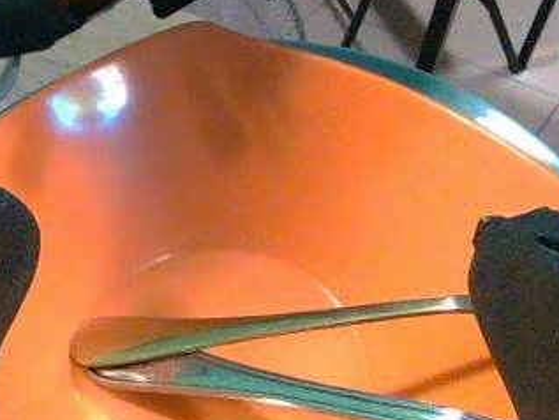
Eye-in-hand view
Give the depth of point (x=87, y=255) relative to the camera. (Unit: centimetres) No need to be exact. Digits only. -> 23
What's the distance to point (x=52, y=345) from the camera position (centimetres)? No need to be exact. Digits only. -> 22
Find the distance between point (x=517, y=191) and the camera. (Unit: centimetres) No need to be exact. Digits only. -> 21
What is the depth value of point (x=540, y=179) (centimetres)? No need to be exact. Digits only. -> 20
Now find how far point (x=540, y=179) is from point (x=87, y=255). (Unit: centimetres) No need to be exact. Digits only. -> 14
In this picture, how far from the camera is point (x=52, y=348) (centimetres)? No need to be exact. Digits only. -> 22
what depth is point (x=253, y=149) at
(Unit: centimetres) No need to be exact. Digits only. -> 24
